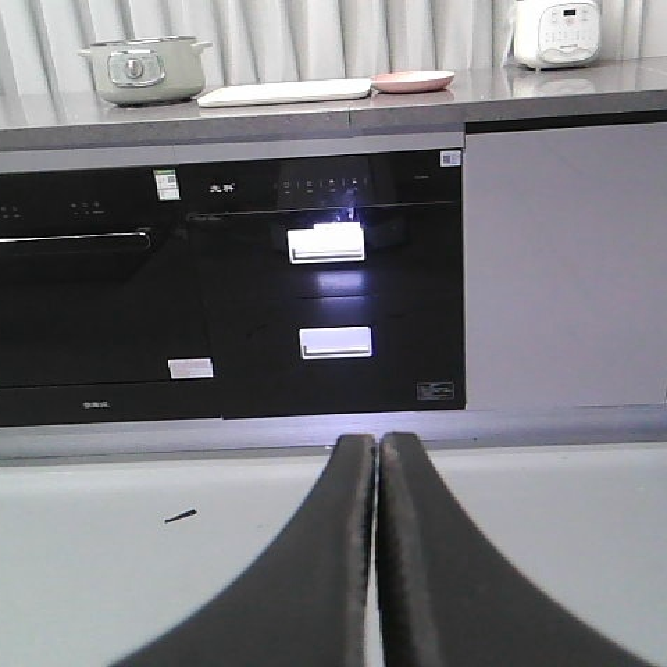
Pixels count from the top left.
<question>Camera distance of the pot? Roughly is fine.</question>
<answer>151 cm.</answer>
<question>From the camera, how far is the white appliance? Roughly is fine.</question>
<answer>168 cm.</answer>
<question>wondering how long the pot is
Roughly is fine.</question>
<answer>24 cm.</answer>
